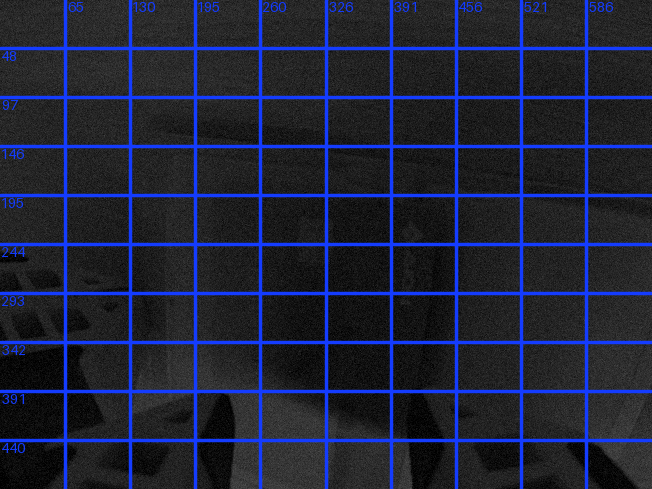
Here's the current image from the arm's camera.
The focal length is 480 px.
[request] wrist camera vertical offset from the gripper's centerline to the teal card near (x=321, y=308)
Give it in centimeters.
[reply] You need 0.7 cm up.
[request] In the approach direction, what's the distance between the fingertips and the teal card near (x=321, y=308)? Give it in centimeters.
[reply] The teal card near (x=321, y=308) is 2.5 cm ahead.
